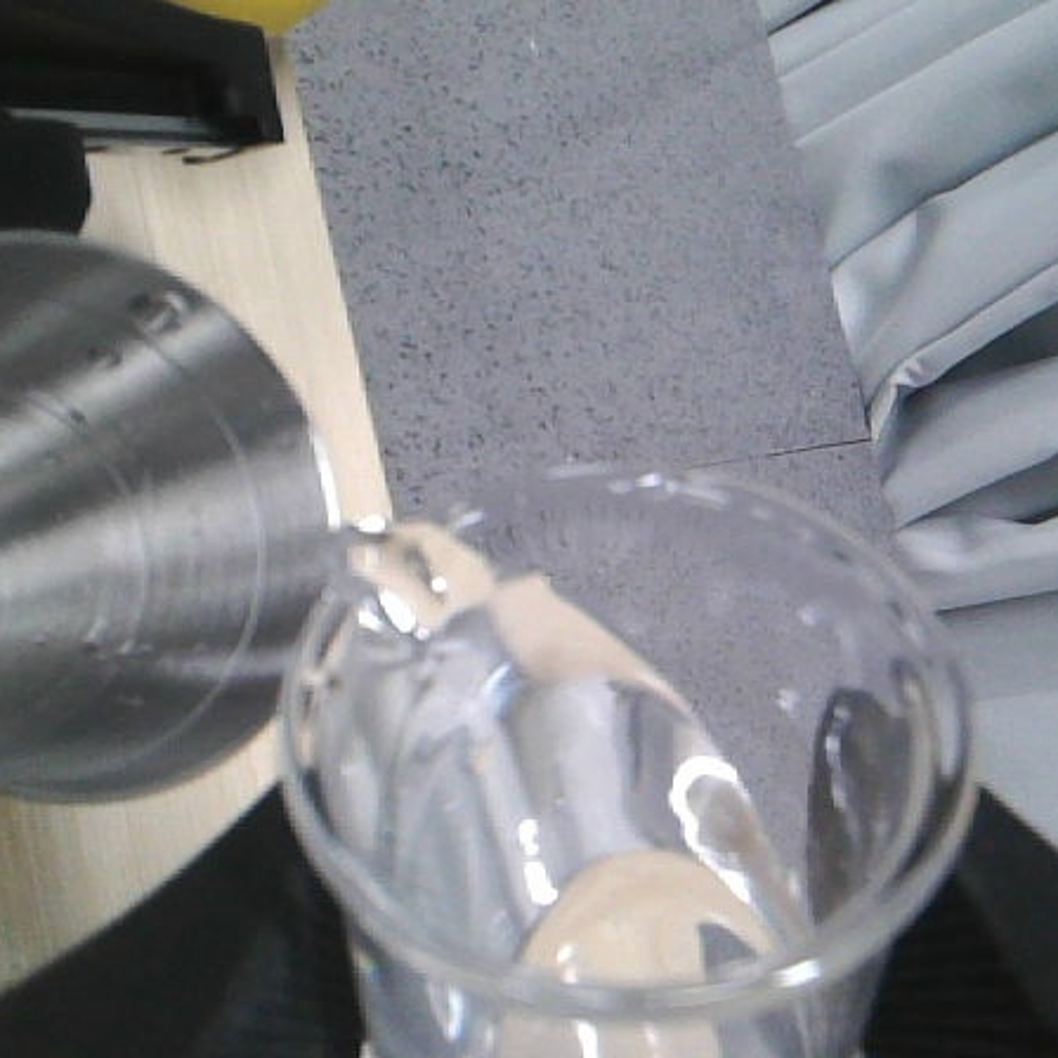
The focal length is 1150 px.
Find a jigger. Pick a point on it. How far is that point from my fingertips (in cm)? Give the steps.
Where the fingertips would meet: pixel (632, 780), depth ≈ 11.7 cm
Jigger: pixel (100, 513), depth ≈ 11.0 cm
Forward = object depth - fingertip depth = 11.0 - 11.7 = -0.7 cm
Right of the fingertips ≈ -5.0 cm
Down from the fingertips ≈ -2.7 cm
Straight-line distance = √(forward² + right² + down²) = √((-0.7)² + (-5.0)² + (-2.7)²) = 5.7 cm
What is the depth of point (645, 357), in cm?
40.8
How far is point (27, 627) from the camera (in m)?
0.106
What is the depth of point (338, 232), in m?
0.304
